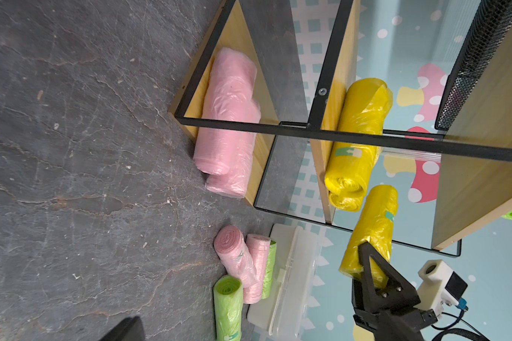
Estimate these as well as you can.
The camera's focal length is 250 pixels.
Operator: If the green roll at 227,289 were slid to the glossy yellow roll at 373,227, which way would it move in the image, down or up?
Robot: up
Operator: Direction check: does moving the pink roll at 229,244 to the glossy yellow roll at 373,227 mean going left or right in the image?
Robot: right
Operator: Hey, how would you shift the pink roll at 229,244 so it ends up where the green roll at 227,289 is? Use the camera's left/right, up/down and forward/back. Measure in m. Round it.
Robot: 0.01 m to the left / 0.09 m down / 0.04 m forward
Operator: Is advancing the gripper 0.1 m enough to take its fingertips past the glossy yellow roll at 373,227? (yes/no)
Robot: no
